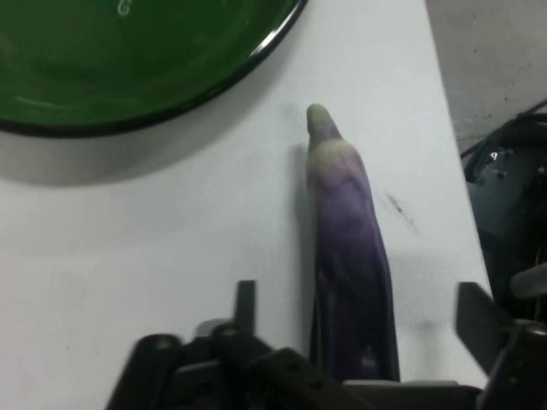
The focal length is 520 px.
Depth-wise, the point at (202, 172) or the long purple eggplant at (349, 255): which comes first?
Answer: The long purple eggplant at (349, 255).
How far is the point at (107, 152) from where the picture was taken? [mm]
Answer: Approx. 238 mm.
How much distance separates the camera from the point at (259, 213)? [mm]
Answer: Approx. 232 mm.
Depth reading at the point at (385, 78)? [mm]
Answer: Approx. 246 mm.
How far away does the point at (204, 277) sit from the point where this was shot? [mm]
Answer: Approx. 226 mm.
